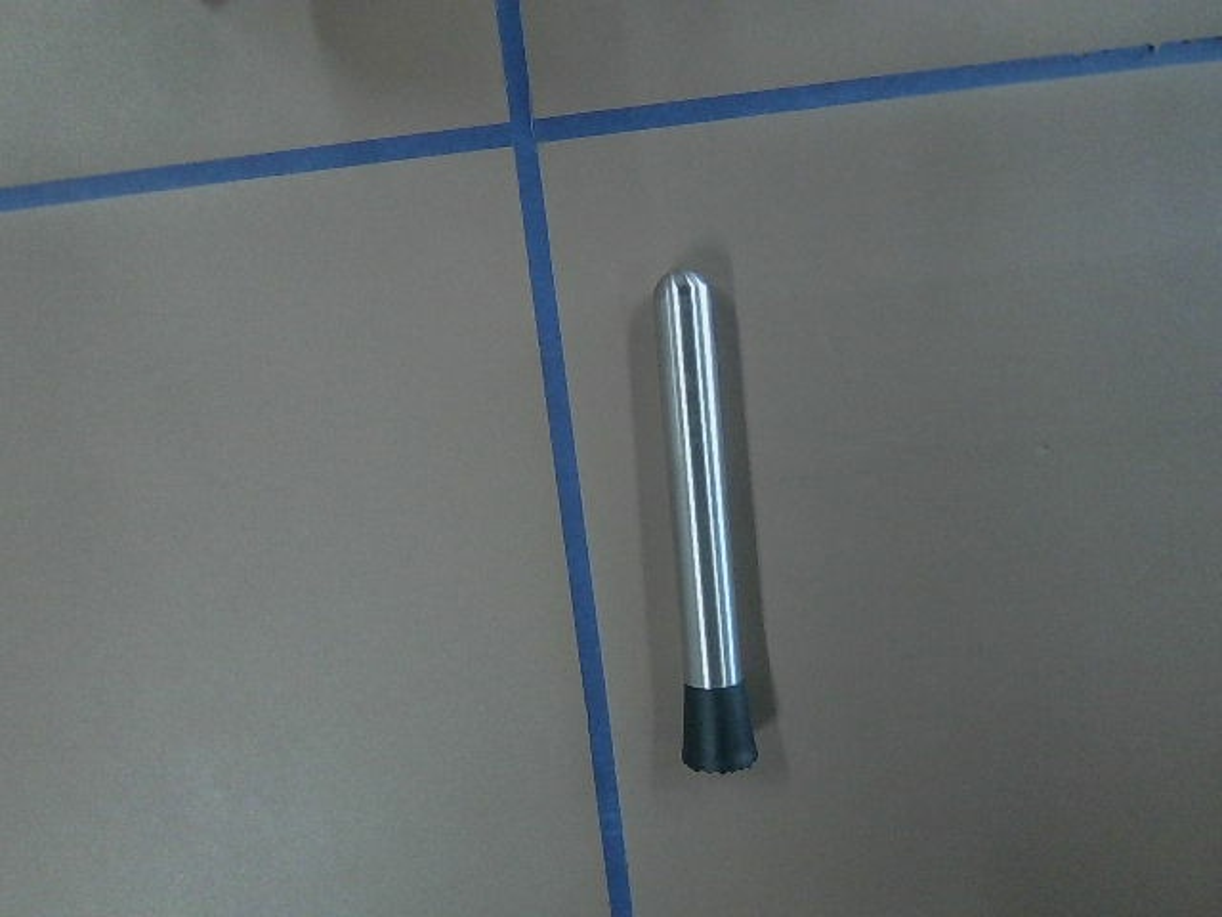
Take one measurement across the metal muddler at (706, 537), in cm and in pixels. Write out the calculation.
Actual span ≈ 20.9 cm
Edges: (690, 271), (720, 771)
Apparent span = √((720 - 690)² + (771 - 271)²) = 501 px
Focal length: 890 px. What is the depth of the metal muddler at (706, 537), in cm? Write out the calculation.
Depth = focal length × actual span / apparent span = 890 × 20.9 / 501 = 37.1 cm
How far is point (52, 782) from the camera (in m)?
0.400
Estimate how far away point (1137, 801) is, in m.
0.397
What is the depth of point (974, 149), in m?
0.373
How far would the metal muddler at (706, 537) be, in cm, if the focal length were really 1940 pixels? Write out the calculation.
Depth = focal length × actual span / apparent span = 1940 × 20.9 / 501 = 80.9 cm
